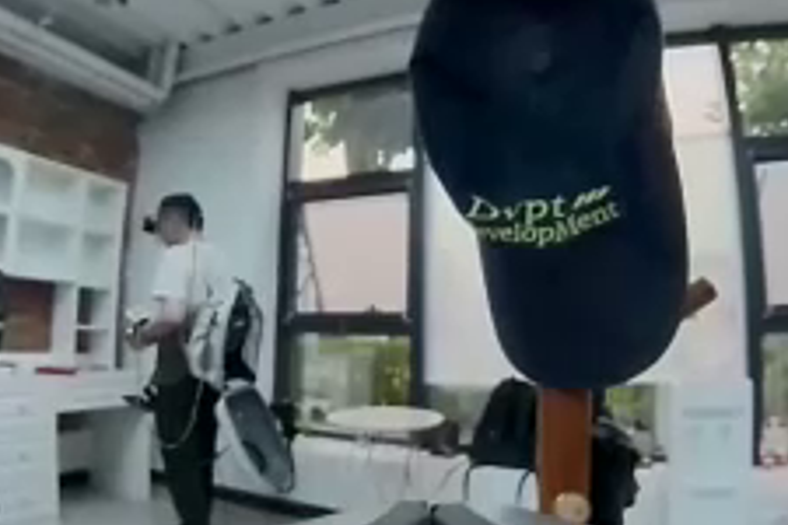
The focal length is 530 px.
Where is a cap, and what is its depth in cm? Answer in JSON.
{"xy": [555, 141], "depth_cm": 26.2}
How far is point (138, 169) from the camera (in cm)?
348.9
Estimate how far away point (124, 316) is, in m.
3.166
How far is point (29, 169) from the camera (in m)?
2.490
